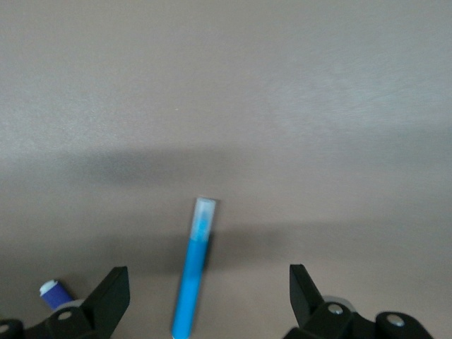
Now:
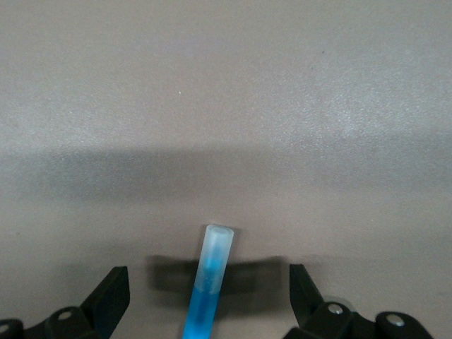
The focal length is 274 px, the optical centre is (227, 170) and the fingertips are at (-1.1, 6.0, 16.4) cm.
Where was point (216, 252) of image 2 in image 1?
[204, 214]
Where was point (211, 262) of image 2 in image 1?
[200, 223]
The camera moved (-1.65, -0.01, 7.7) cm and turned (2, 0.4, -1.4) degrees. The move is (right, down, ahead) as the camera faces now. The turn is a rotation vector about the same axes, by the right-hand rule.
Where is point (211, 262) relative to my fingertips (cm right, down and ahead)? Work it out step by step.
In image 1: (200, 223)
Lens distortion: small
Without the rotation = (200, 223) rotated by (-2, -0.4, 1.4) degrees = (196, 232)
Shift in y = 232 - 262 = -30 px
Pixels from centre = 232 - 170 = 62 px
Depth = (focal length * move down - pixels from centre * move ahead) / shift = (274 * (-0.01) - 62 * 7.7) / (-30) = (-2.74 - 477.4) / (-30) = -480.14 / (-30) = 16.0 cm
Right of the camera = (x - centre x) * depth / focal length = (211 - 227) * 16.0 / 274 = -0.9 cm
Down from the camera = (y - centre y) * depth / focal length = (262 - 170) * 16.0 / 274 = 5.4 cm
From the fingertips = (right, down, depth) - fingertips = (-0.9, 5.4, 16.0) - (-1.1, 6.0, 16.4) = (0.2, -0.6, -0.4) cm
Would the fingertips close on that exact spot? yes
